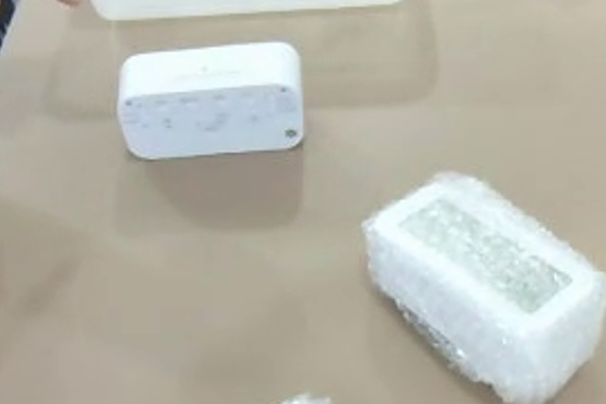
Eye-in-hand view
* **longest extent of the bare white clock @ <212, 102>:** 0.135 m
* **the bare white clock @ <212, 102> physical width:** 0.080 m
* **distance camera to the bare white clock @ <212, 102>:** 0.569 m
